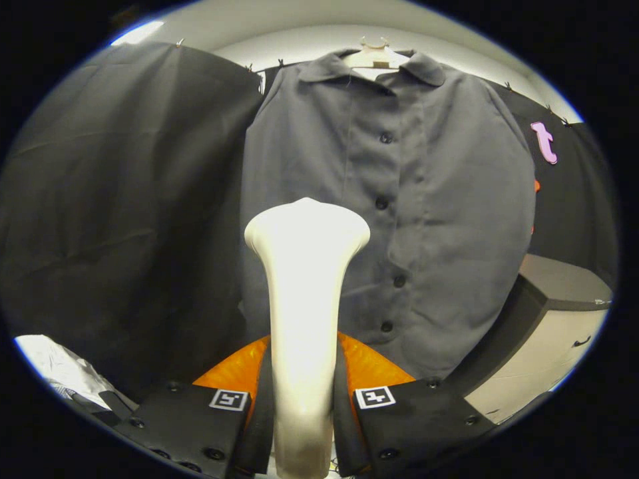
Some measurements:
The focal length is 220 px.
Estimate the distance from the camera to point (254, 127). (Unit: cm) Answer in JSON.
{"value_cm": 27.5}
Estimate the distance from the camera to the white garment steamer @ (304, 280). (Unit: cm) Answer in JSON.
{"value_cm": 12.3}
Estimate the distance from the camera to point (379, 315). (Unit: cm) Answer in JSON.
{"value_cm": 25.6}
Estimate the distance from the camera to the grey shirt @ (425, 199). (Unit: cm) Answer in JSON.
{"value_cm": 23.2}
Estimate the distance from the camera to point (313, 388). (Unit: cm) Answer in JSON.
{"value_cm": 8.4}
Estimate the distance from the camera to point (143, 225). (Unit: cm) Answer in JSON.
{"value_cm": 49.9}
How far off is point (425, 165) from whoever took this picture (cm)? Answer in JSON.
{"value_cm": 22.8}
